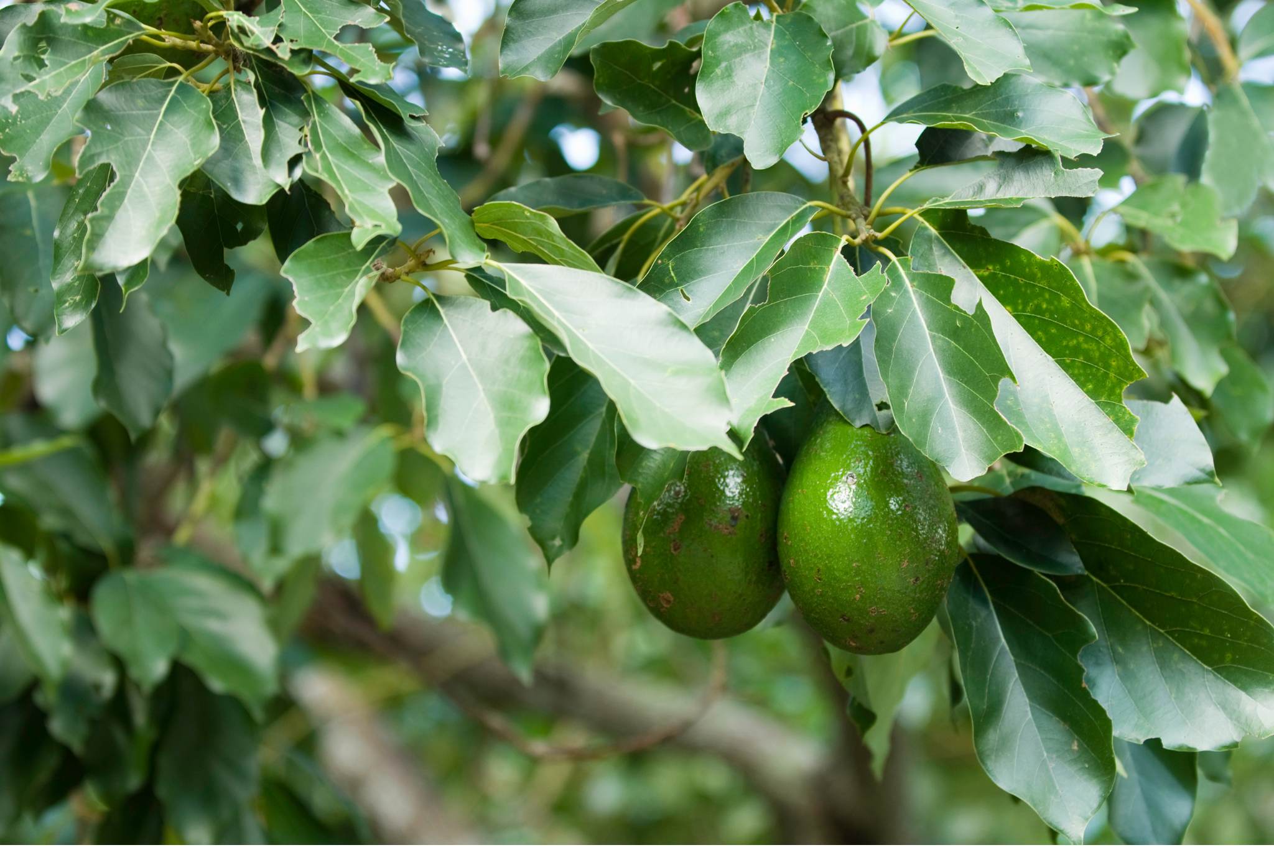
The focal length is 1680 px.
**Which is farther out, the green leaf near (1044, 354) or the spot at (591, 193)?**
spot at (591, 193)

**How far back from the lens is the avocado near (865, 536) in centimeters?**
78.9

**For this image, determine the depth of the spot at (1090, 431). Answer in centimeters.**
77.4

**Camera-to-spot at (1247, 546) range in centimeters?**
90.2

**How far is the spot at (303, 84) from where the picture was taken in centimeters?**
80.7

